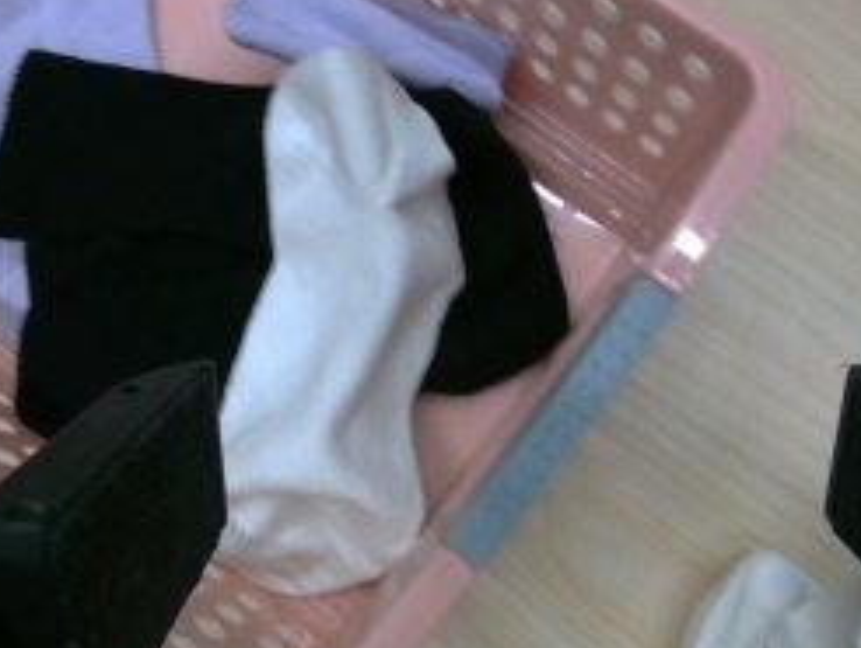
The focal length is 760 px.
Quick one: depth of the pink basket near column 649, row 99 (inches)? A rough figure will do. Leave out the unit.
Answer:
9
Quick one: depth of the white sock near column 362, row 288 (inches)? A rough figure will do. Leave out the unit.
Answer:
9
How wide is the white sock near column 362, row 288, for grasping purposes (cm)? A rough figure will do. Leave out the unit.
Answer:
6
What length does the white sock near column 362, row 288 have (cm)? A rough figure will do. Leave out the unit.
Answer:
16
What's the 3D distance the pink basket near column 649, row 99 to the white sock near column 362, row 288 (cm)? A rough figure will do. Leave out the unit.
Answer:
10
